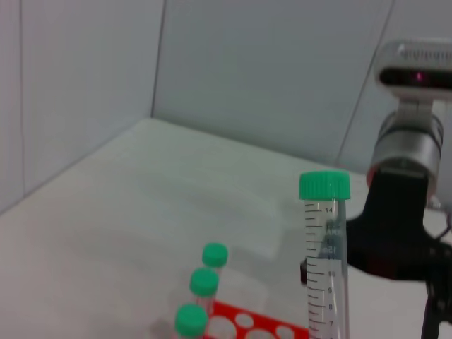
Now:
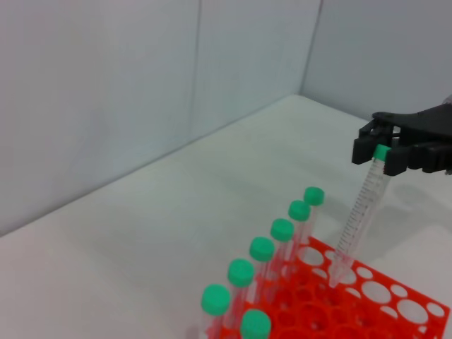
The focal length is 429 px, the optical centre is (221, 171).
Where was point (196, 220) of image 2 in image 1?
[54, 308]
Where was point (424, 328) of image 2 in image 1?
out of view
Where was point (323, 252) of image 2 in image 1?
[233, 319]
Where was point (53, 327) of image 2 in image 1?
out of view
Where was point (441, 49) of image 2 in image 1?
[289, 60]
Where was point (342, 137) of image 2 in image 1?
[208, 160]
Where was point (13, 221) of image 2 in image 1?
out of view
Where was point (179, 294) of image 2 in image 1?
out of view
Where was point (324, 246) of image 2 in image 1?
[232, 310]
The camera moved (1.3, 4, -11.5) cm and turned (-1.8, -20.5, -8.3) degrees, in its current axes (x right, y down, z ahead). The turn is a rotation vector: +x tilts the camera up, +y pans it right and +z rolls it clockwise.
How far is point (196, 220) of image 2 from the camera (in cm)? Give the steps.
Same point in image 1: (54, 308)
Lens distortion: small
Without the rotation = (54, 308) rotated by (1.8, 20.5, 8.3) degrees = (200, 271)
Disparity in y = 271 − 220 = 51 px
Pixels from centre = 271 − 171 = 100 px
Depth = (focal length × move down − pixels from centre × move ahead) ÷ disparity = (429 × 4 − 100 × (-11.5)) ÷ 51 = (1716 − (-1150)) ÷ 51 = 2866 ÷ 51 = 56.2 cm
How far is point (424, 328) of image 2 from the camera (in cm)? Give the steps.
Same point in image 1: out of view, so can't triangulate
Estimated depth ≈ 41.0 cm
